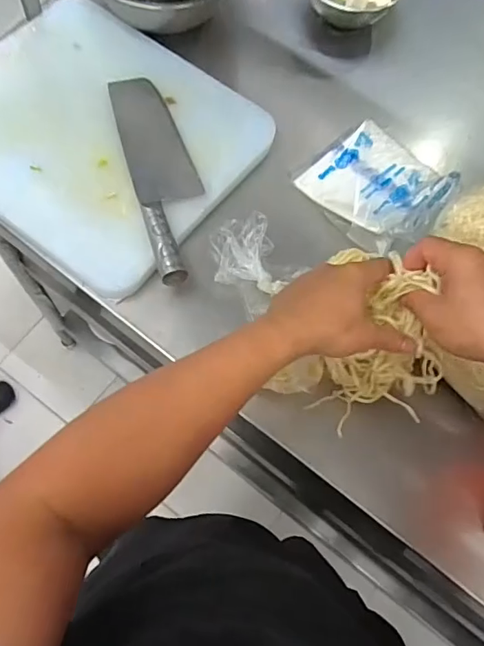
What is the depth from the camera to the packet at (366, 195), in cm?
66.1
